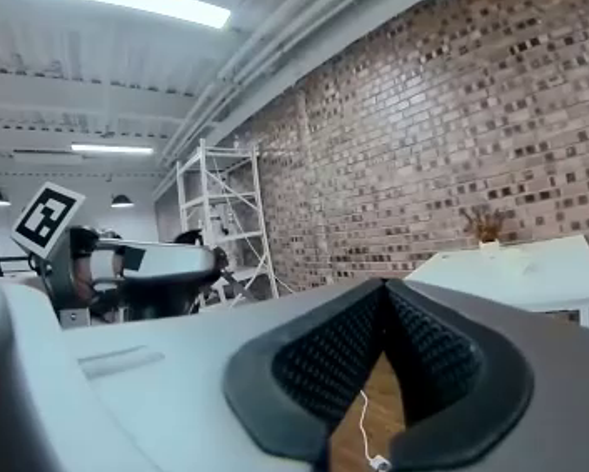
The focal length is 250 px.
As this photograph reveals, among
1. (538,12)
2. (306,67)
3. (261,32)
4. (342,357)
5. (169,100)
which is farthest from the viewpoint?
(169,100)

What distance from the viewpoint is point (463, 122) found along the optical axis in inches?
40.90

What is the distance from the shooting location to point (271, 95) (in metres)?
2.499

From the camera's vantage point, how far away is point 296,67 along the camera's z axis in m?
2.099

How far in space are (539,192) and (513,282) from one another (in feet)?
1.800

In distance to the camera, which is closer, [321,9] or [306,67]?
[321,9]

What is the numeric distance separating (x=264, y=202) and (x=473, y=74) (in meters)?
2.369

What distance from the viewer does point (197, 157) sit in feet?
8.448

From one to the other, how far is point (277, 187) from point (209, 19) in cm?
161.8

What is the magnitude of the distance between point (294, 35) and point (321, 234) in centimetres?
168.0

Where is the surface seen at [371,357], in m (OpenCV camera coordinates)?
(0.030, 0.055, 0.109)

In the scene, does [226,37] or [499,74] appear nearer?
[499,74]

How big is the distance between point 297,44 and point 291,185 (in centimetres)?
139.7

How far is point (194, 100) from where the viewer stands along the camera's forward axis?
3605 mm

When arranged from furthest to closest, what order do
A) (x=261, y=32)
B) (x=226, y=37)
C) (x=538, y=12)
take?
(x=226, y=37) > (x=261, y=32) > (x=538, y=12)

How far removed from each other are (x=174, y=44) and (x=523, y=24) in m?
3.111

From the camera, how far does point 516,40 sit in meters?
0.662

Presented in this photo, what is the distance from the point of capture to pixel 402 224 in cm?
151.4

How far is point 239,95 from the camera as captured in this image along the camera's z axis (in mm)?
3119

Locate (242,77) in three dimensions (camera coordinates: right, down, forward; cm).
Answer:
(-63.8, -157.9, 238.2)

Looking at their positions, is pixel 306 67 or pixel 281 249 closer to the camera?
pixel 306 67

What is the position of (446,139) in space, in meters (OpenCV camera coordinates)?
(0.822, -0.511, 1.142)

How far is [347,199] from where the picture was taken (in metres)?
1.858
